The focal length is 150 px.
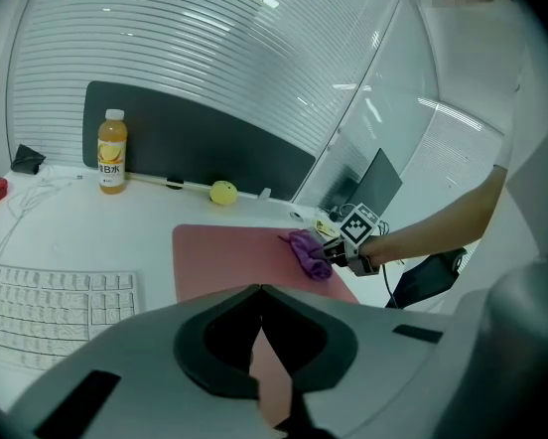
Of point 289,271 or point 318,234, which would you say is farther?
point 318,234

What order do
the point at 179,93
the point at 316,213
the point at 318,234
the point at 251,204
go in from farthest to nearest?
the point at 316,213, the point at 318,234, the point at 251,204, the point at 179,93

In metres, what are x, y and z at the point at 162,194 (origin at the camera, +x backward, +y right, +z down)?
(-0.349, -0.310, -0.069)

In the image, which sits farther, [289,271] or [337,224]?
[337,224]

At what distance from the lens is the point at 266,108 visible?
418 mm

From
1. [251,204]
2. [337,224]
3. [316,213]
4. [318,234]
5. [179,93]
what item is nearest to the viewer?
[179,93]

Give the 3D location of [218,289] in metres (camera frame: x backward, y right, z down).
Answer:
(-0.244, -0.096, 0.126)

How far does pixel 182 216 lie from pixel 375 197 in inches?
40.42

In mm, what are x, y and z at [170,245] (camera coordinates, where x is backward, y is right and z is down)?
(-256, -204, 55)

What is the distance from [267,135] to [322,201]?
572 millimetres

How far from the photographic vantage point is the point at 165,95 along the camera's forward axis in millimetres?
239

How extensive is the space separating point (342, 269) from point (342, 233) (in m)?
0.228

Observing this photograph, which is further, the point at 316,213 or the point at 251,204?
the point at 316,213

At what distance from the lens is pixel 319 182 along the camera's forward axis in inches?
30.28

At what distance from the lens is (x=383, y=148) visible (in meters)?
0.873

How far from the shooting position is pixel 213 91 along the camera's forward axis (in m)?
0.317

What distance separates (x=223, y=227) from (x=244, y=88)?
0.412 m

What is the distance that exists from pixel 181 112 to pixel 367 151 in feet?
3.216

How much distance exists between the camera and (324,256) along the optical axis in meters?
0.389

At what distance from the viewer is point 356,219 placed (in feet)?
1.030

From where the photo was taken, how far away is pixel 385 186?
84.2 centimetres

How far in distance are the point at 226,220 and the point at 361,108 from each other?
2.618 feet

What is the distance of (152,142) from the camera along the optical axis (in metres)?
0.297
